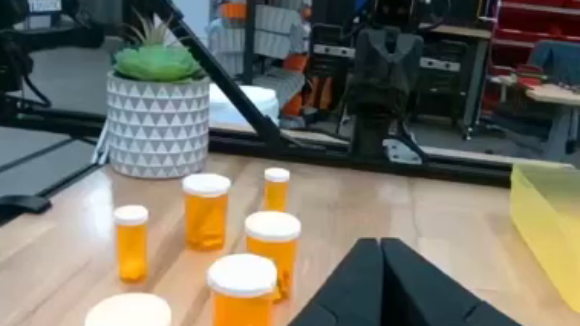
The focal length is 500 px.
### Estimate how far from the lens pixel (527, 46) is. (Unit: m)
3.911 meters

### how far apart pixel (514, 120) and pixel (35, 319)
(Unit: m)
3.663 meters

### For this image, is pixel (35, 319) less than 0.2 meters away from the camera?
no

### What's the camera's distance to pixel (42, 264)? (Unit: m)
0.446 meters

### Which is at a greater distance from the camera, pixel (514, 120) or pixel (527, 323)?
pixel (514, 120)

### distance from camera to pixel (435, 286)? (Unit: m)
0.077 meters

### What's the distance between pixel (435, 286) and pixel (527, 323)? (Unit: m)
0.388 meters

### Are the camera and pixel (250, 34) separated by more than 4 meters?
no

